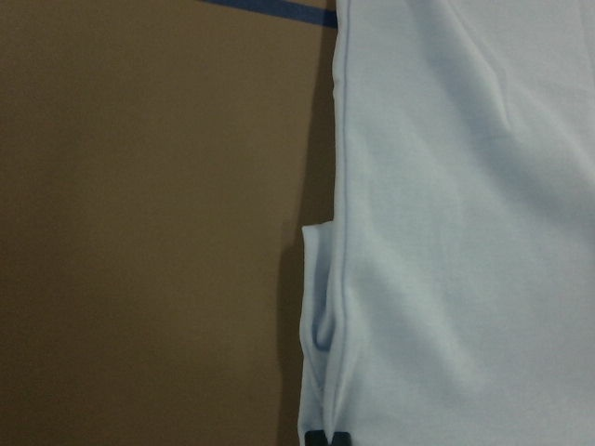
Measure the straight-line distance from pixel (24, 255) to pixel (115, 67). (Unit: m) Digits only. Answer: 0.088
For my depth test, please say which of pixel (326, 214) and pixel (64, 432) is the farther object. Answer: pixel (326, 214)
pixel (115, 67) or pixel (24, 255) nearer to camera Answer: pixel (24, 255)
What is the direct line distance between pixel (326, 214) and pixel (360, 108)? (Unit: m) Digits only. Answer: 0.054
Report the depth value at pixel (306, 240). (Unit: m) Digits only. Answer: 0.178
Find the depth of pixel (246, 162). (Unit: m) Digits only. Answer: 0.187
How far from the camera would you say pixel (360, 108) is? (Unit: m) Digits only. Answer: 0.201
